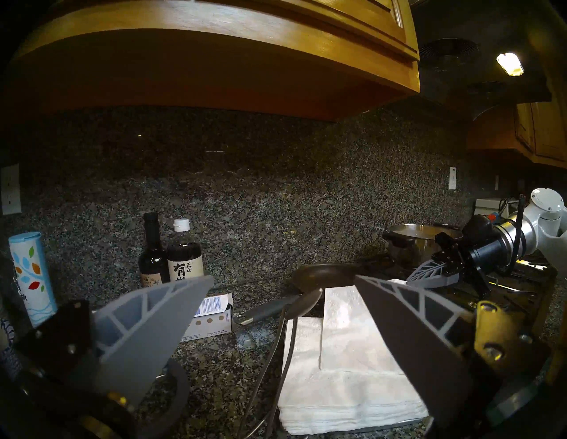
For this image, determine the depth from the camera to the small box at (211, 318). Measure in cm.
36.4 cm
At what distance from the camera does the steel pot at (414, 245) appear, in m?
0.513 m
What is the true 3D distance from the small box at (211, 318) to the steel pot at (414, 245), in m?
0.489 m
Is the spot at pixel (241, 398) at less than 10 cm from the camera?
no
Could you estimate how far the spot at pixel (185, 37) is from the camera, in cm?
22.2 cm
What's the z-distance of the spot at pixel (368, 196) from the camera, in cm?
74.2 cm
